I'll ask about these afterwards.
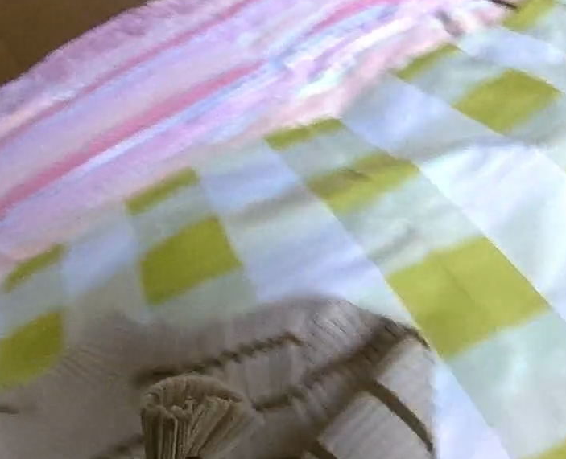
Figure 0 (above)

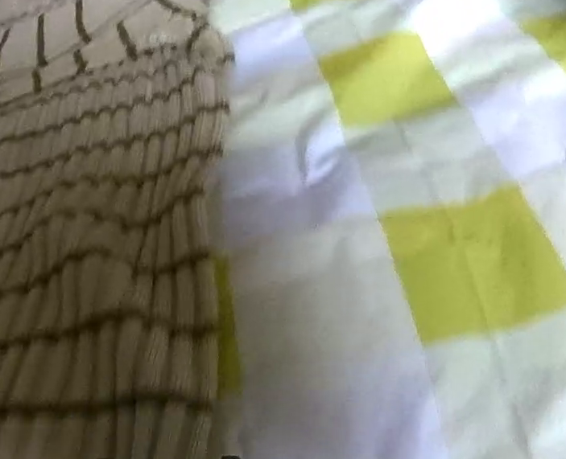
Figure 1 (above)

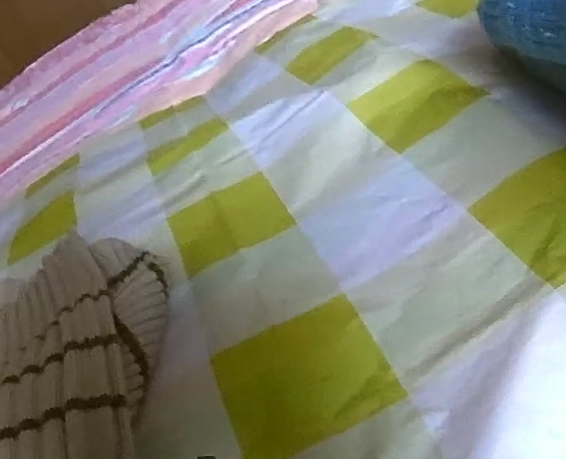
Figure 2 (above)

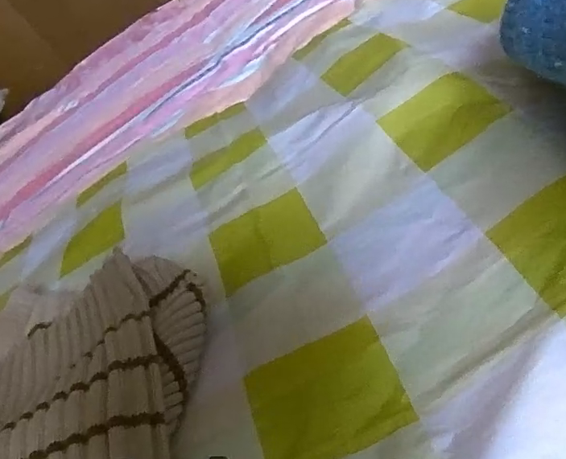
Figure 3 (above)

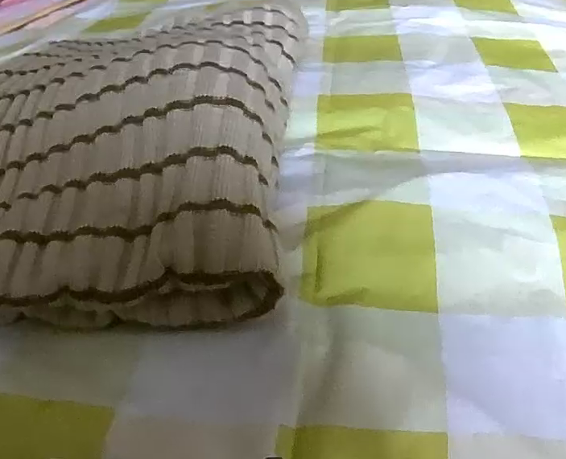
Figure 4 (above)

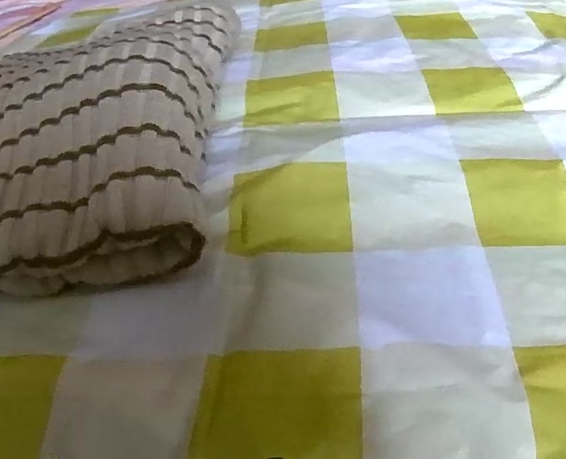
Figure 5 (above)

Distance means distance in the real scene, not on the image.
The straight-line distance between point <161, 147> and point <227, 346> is 0.089 m.
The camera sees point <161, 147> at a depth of 0.247 m.
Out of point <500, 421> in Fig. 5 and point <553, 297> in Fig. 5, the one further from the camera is point <553, 297> in Fig. 5.
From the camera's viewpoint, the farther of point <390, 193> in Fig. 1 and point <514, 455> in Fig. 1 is point <390, 193> in Fig. 1.
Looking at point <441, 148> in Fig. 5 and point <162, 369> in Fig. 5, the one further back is point <441, 148> in Fig. 5.
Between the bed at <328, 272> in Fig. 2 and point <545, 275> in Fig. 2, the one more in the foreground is point <545, 275> in Fig. 2.
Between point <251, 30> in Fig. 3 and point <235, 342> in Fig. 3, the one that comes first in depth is point <235, 342> in Fig. 3.
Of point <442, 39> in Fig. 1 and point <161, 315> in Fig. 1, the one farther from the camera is point <442, 39> in Fig. 1.
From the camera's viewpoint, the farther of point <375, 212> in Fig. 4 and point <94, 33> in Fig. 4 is point <94, 33> in Fig. 4.
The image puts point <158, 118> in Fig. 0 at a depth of 0.551 m.
